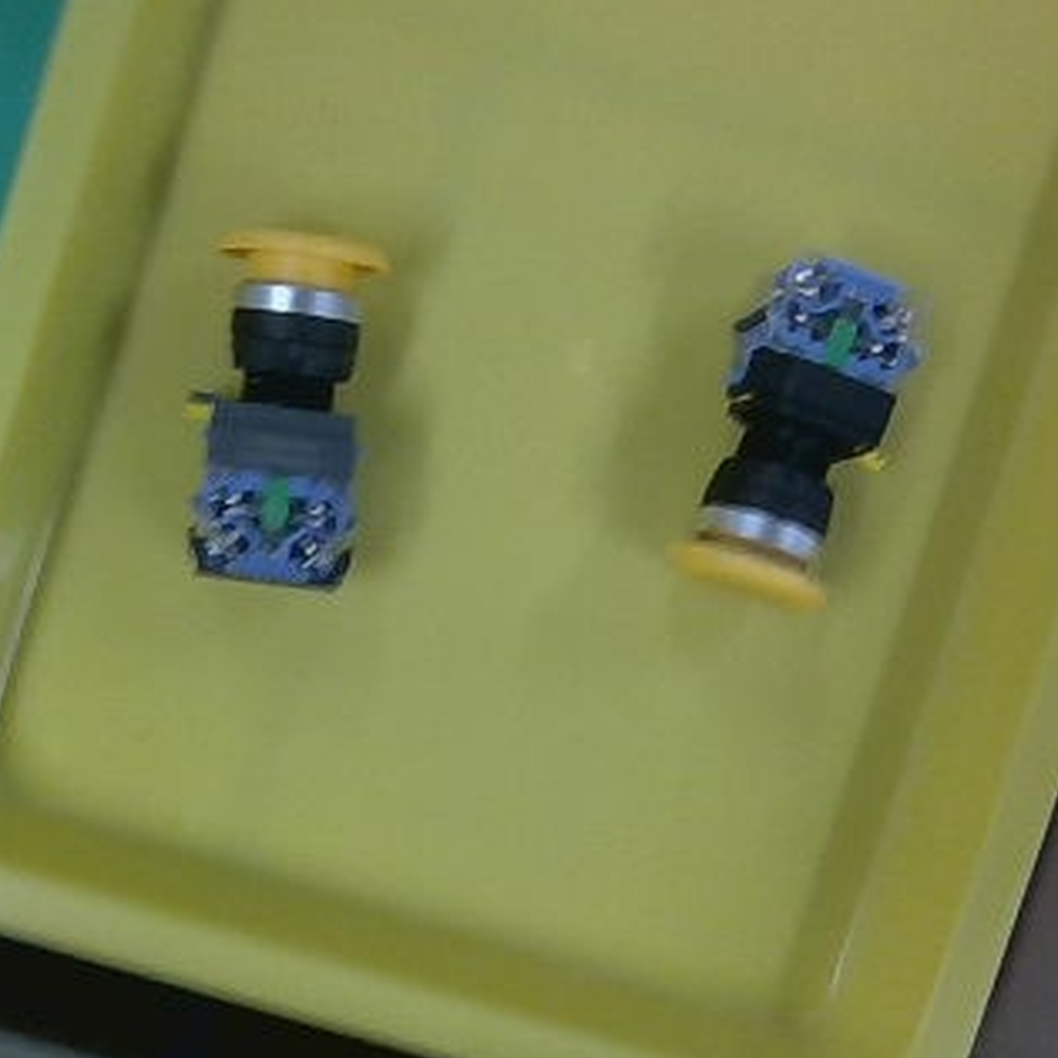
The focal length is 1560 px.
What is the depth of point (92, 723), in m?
0.368
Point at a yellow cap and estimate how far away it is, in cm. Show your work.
Location: (280, 256)
Edge pixels: (223, 249), (386, 269)
Size in the image = √((386 - 223)² + (269 - 249)²) = 164 px
True size ≈ 3.6 cm
Depth = focal length · true size / size in the image = 1560 · 3.6 / 164 = 34.2 cm
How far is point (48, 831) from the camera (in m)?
0.360
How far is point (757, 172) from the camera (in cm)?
37.0
